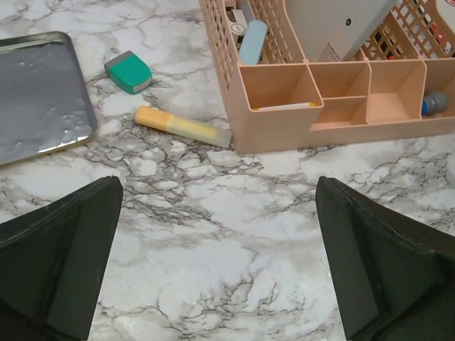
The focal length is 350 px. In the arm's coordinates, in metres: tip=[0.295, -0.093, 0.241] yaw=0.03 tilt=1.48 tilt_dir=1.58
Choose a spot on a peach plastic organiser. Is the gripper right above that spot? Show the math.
Peach plastic organiser: at (367, 97)
Where the gripper would land: (188, 293)
Error right in the image ≈ 0.199 m
Error up in the image ≈ 0.214 m
Image right, in the arm's axes = (cos(yaw), sin(yaw)) = (cos(0.03), sin(0.03)) = (1.000, 0.030)
Image up, in the arm's axes = (-sin(yaw), cos(yaw)) = (-0.030, 1.000)
Move = error right × image right + error up × image up = 0.199 × (1.000, 0.030) + 0.214 × (-0.030, 1.000) = (0.193, 0.220) m
Goal = tip + move = (0.295, -0.093) + (0.193, 0.220) = (0.488, 0.127) m
Distance to move = √(0.193² + 0.220²) = 0.293 m
Lined up (within 0.02 m)? 0.293 ≥ 0.02, so no
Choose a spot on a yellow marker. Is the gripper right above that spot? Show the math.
Yellow marker: at (147, 116)
Where the gripper would land: (188, 293)
Error right in the image ≈ -0.063 m
Error up in the image ≈ 0.192 m
Image right, in the arm's axes = (cos(yaw), sin(yaw)) = (cos(0.03), sin(0.03)) = (1.000, 0.030)
Image up, in the arm's axes = (-sin(yaw), cos(yaw)) = (-0.030, 1.000)
Move = error right × image right + error up × image up = -0.063 × (1.000, 0.030) + 0.192 × (-0.030, 1.000) = (-0.069, 0.190) m
Goal = tip + move = (0.295, -0.093) + (-0.069, 0.190) = (0.226, 0.097) m
Distance to move = √((-0.069)² + 0.190²) = 0.202 m
Lined up (within 0.02 m)? 0.202 ≥ 0.02, so no
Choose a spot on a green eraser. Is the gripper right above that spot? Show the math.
Green eraser: at (127, 71)
Where the gripper would land: (188, 293)
Error right in the image ≈ -0.097 m
Error up in the image ≈ 0.258 m
Image right, in the arm's axes = (cos(yaw), sin(yaw)) = (cos(0.03), sin(0.03)) = (1.000, 0.030)
Image up, in the arm's axes = (-sin(yaw), cos(yaw)) = (-0.030, 1.000)
Move = error right × image right + error up × image up = -0.097 × (1.000, 0.030) + 0.258 × (-0.030, 1.000) = (-0.105, 0.255) m
Goal = tip + move = (0.295, -0.093) + (-0.105, 0.255) = (0.190, 0.162) m
Distance to move = √((-0.105)² + 0.255²) = 0.276 m
Lined up (within 0.02 m)? 0.276 ≥ 0.02, so no
